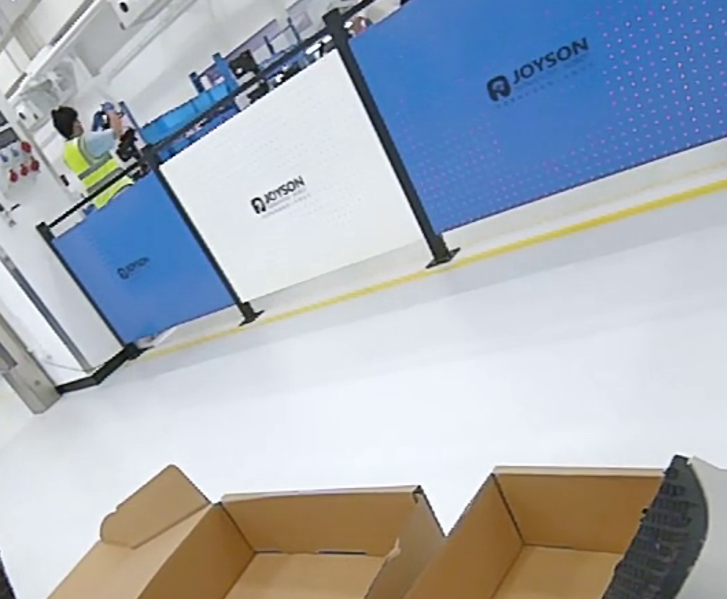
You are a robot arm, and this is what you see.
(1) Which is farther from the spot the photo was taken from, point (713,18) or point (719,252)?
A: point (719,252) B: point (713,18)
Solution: B
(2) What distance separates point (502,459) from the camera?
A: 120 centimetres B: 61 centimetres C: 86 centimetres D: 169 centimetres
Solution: D
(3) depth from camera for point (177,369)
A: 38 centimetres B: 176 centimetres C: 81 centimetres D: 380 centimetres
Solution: D
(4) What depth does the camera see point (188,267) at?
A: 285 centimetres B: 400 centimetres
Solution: B
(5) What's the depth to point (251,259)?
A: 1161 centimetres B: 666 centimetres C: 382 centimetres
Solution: C
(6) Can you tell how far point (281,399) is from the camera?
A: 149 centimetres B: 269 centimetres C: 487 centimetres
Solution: B
